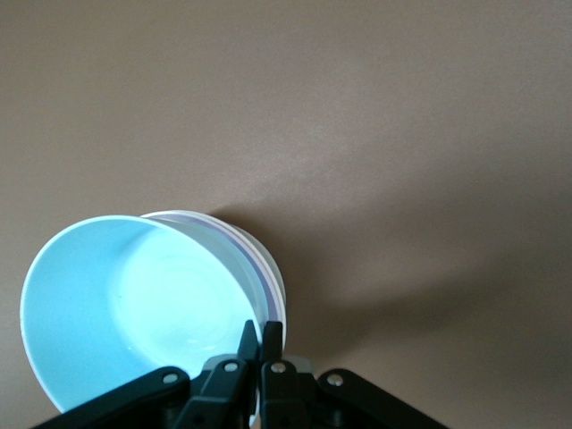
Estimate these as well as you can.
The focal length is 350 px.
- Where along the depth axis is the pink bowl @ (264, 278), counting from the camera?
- 17.7 cm
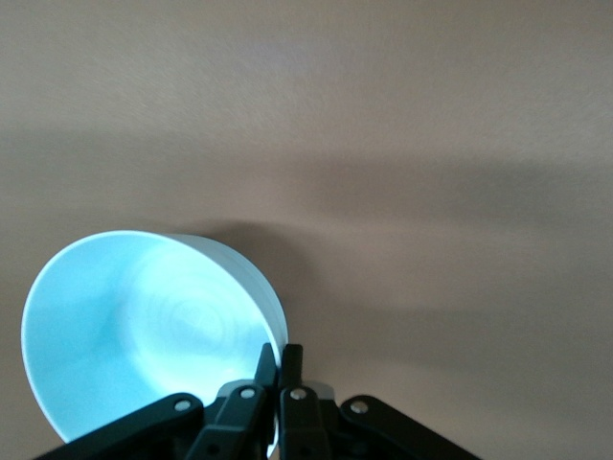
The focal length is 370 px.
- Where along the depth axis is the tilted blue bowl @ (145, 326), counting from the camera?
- 19.4 cm
